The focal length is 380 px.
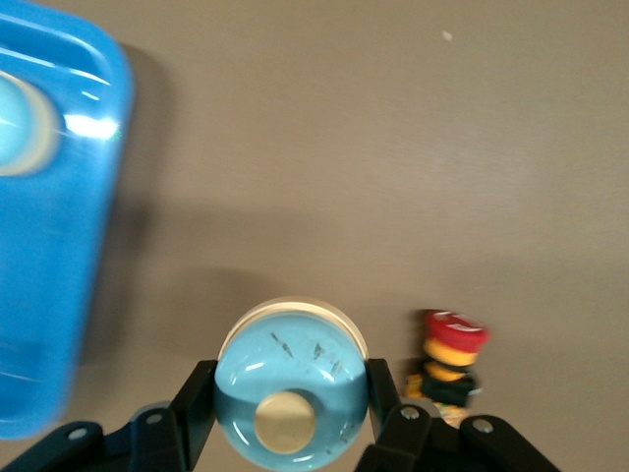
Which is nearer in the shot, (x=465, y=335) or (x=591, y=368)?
(x=465, y=335)

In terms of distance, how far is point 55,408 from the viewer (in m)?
0.24

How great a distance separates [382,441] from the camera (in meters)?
0.10

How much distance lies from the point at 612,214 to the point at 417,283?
0.467 feet

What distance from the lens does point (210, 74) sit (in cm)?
24.6

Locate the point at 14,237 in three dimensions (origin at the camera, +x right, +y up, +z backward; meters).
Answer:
(-0.204, 0.000, -0.254)

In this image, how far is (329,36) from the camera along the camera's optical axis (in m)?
0.24

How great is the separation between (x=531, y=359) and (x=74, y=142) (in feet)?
1.14

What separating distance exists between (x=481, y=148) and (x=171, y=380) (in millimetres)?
267

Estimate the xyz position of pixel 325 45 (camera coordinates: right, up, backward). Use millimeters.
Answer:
(6, 124, -245)

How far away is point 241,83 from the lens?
247mm

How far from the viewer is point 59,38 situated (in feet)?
0.71

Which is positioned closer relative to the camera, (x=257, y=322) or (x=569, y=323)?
(x=257, y=322)

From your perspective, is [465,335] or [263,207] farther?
[263,207]

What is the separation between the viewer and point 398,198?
0.26m

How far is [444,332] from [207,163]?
187 millimetres

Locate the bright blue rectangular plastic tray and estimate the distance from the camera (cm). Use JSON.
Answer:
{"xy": [49, 247], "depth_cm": 25.5}

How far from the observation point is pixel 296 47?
0.24 m
